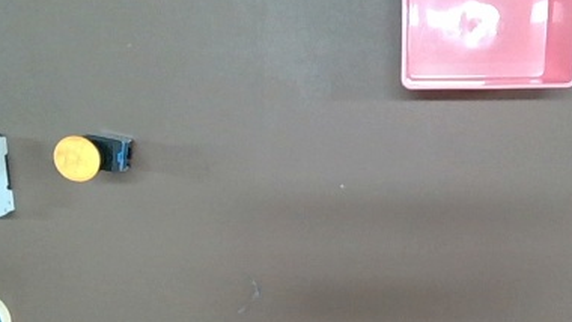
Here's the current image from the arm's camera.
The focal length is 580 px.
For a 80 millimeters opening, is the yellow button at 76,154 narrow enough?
yes

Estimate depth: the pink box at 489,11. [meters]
about 0.525 meters

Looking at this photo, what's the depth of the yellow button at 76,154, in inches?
about 19.5 inches

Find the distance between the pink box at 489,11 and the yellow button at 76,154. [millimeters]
about 385 millimeters

